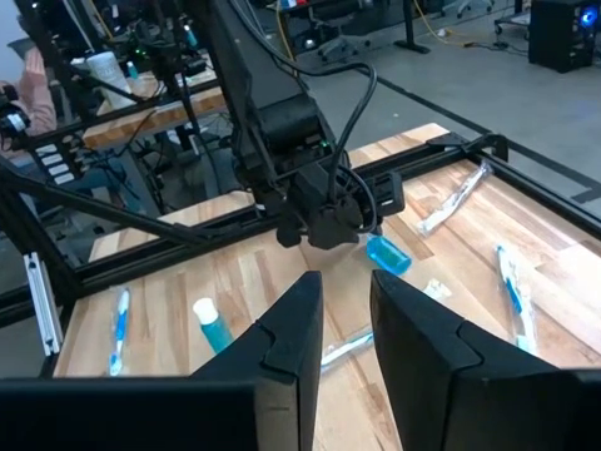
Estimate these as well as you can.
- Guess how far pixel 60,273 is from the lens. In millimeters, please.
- I'd estimate 653 millimeters.
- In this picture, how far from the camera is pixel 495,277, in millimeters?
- That's 497 millimeters.
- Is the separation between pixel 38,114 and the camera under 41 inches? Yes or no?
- No
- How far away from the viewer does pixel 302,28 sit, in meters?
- 4.814 meters or so.
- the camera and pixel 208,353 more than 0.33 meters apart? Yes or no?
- Yes
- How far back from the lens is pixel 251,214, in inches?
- Close to 29.0 inches.
